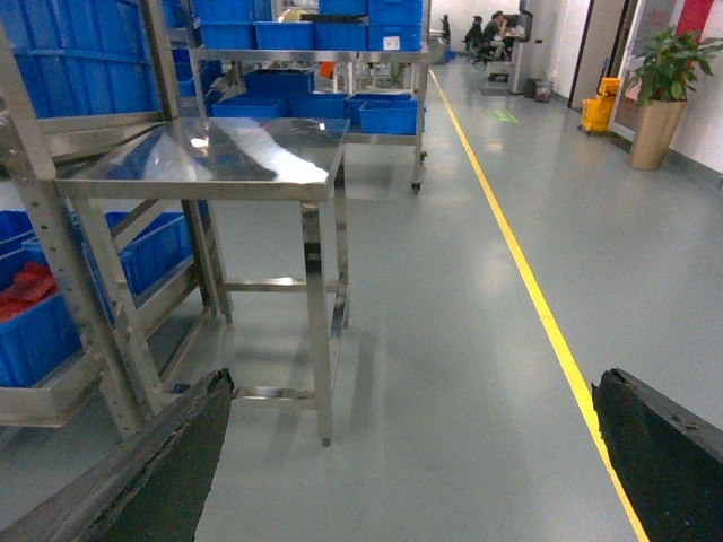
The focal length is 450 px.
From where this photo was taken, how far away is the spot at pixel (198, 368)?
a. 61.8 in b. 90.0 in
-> a.
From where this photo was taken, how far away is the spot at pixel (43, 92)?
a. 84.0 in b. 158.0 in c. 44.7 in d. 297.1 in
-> c.
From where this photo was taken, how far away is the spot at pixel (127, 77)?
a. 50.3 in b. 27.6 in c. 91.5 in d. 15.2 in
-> a.
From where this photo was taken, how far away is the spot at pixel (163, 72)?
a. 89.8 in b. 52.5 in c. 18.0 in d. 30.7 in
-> b.
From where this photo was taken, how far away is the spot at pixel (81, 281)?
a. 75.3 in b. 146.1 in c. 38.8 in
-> c.
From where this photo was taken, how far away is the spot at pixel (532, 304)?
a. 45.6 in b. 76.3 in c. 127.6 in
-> b.
